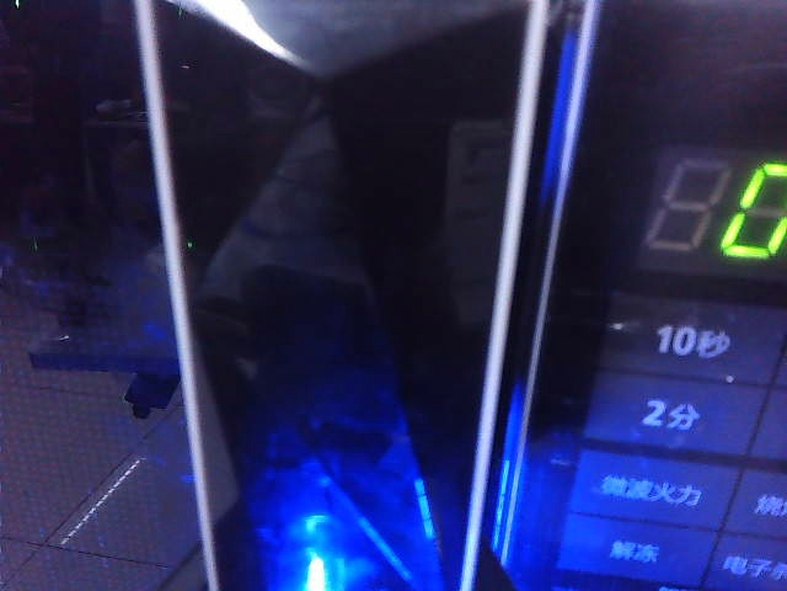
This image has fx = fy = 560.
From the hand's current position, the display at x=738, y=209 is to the right.
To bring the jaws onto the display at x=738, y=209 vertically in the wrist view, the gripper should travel five centimetres up.
